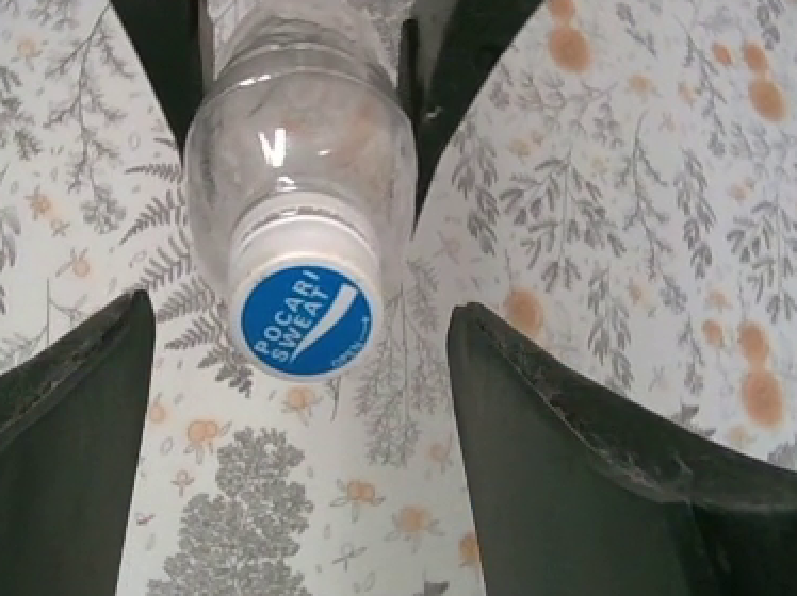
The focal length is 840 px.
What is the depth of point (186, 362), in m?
0.462
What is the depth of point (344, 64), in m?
0.205
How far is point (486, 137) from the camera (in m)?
0.591
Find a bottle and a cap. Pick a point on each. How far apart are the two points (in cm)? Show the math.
Bottle: at (301, 171), depth ≈ 18.1 cm
Cap: at (307, 299), depth ≈ 15.4 cm
Offset in the image plane ≈ 2.5 cm
Depth offset = 18.1 - 15.4 = 2.7 cm
Distance = √(offset in the image plane² + depth offset²) = √(2.5² + 2.7²) = 3.7 cm
